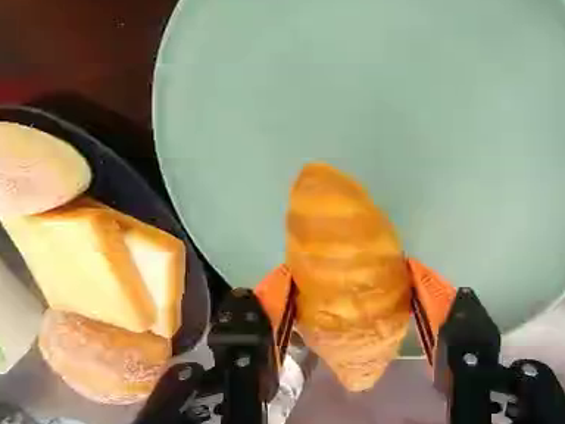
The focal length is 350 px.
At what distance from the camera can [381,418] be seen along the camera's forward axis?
0.303m

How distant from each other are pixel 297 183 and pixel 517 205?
4.39 inches

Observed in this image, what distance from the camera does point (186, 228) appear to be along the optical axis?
264mm

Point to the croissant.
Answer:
(342, 249)

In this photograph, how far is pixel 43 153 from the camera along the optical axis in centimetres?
27.7

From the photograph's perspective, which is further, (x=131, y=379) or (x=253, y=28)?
(x=131, y=379)

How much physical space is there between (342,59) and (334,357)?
5.68 inches

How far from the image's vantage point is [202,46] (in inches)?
7.63

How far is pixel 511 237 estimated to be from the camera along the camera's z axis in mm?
168

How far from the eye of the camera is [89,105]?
0.278 metres

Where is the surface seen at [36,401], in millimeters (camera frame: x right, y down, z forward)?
(-395, 309, 644)

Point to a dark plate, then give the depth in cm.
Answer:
(196, 320), 32.8 cm

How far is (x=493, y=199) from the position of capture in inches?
6.50

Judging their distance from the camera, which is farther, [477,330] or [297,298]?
[297,298]

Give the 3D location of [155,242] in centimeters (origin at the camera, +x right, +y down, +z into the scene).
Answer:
(-9.6, 2.3, 29.7)

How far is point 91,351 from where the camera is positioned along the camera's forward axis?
34.2cm

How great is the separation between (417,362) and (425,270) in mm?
126

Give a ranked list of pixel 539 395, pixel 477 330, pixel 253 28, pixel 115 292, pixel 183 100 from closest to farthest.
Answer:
1. pixel 539 395
2. pixel 477 330
3. pixel 253 28
4. pixel 183 100
5. pixel 115 292

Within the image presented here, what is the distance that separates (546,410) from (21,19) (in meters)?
0.358
